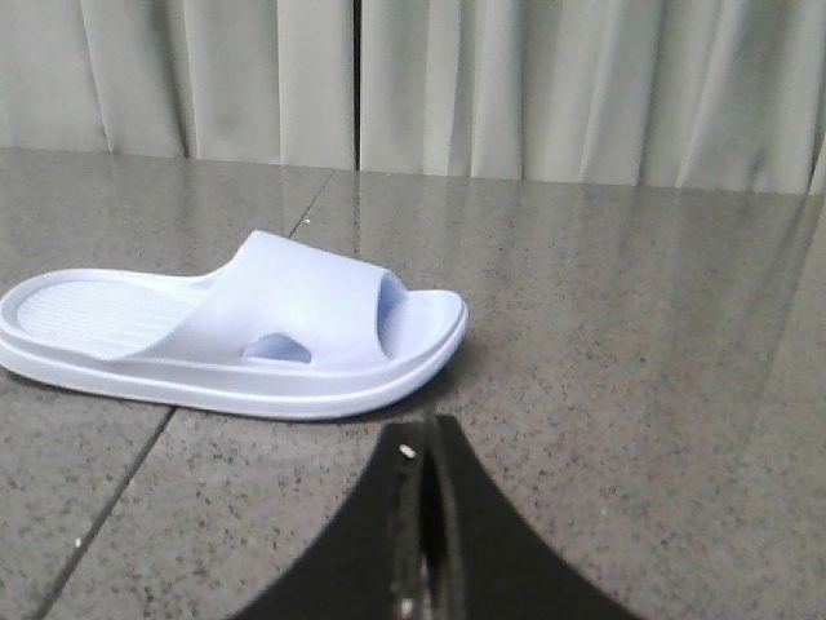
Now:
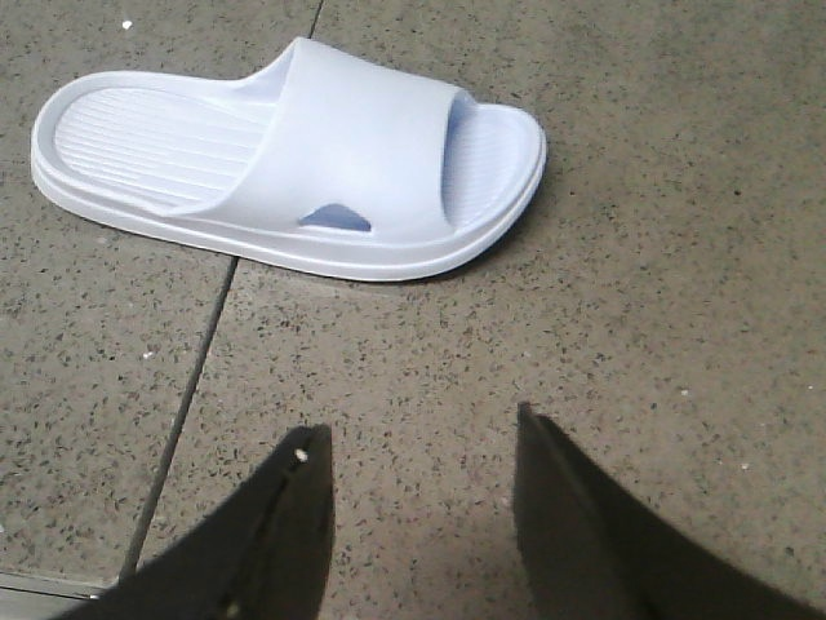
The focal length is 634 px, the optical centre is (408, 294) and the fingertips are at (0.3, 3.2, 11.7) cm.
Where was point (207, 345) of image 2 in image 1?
[130, 475]
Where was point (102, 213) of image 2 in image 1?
[46, 368]
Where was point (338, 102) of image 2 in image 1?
[285, 265]
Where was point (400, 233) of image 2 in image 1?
[339, 361]
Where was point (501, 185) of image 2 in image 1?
[430, 335]
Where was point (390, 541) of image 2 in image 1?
out of view
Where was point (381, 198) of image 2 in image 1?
[321, 329]
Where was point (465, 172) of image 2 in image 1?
[399, 333]
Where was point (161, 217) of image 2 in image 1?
[105, 363]
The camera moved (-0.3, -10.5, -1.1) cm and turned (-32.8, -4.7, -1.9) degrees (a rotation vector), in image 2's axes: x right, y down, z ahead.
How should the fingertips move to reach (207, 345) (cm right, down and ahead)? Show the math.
Same point in image 1: (130, 475)
Lens distortion: small
Without the rotation = (130, 475) rotated by (32.8, 4.7, 1.9) degrees = (189, 93)
Disparity in y = 93 - 345 = -252 px
Pixels from centre = 93 - 294 = -201 px
Depth = (focal length × move down - pixels from centre × move ahead) / disparity = (634 × (-10.5) - (-201) × (-1.1)) / (-252) = (-6657 - 221.1) / (-252) = -6878.1 / (-252) = 27.3 cm
Right of the camera = (x - centre x) × depth / focal length = (207 - 408) × 27.3 / 634 = -8.7 cm
Down from the camera = (y - centre y) × depth / focal length = (345 - 294) × 27.3 / 634 = 2.2 cm
Offset = (right, down, depth) - fingertips = (-8.7, 2.2, 27.3) - (0.3, 3.2, 11.7) = (-9.0, -1.0, 15.6) cm
Between the fingers? no
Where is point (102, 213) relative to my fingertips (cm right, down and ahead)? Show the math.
Same point in image 1: (46, 368)
Lens distortion: small
Without the rotation = (46, 368) rotated by (32.8, 4.7, 1.9) degrees = (82, -25)
Disparity in y = -25 - 213 = -238 px
Pixels from centre = -25 - 294 = -319 px
Depth = (focal length × move down - pixels from centre × move ahead) / disparity = (634 × (-10.5) - (-319) × (-1.1)) / (-238) = (-6657 - 350.9) / (-238) = -7007.9 / (-238) = 29.4 cm
Right of the camera ≈ -14.1 cm
Down from the camera ≈ -3.7 cm
Offset = (right, down, depth) - fingertips = (-14.1, -3.7, 29.4) - (0.3, 3.2, 11.7) = (-14.4, -6.9, 17.7) cm
Between the fingers? no
